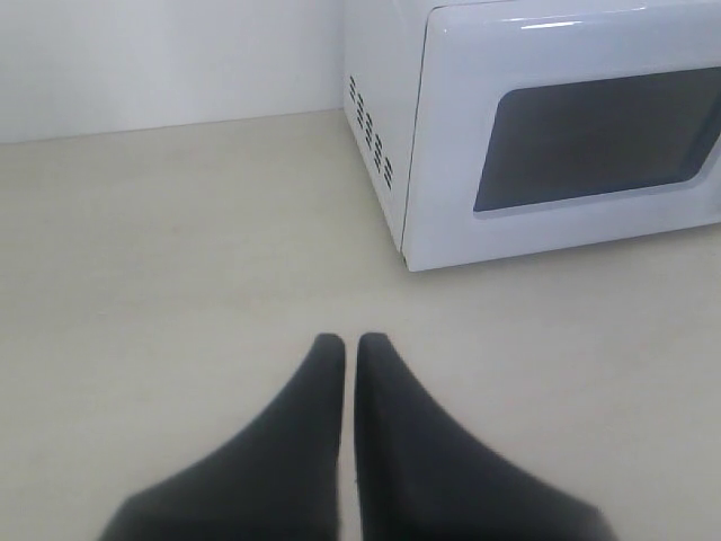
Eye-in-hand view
camera-to-spot at pixel [223, 159] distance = 67 cm
3D distance between the spot at pixel [469, 229] and the spot at pixel [95, 229] = 39 cm
larger camera distance the spot at pixel [95, 229] or the spot at pixel [536, 356] = the spot at pixel [95, 229]
deeper of the spot at pixel [571, 178] and the spot at pixel [60, 196] = the spot at pixel [60, 196]
the spot at pixel [536, 356] distance from the spot at pixel [571, 178] = 15 cm
distance from camera to the spot at pixel [358, 102] = 60 cm
real distance the spot at pixel [223, 159] to the spot at pixel [60, 196] = 18 cm
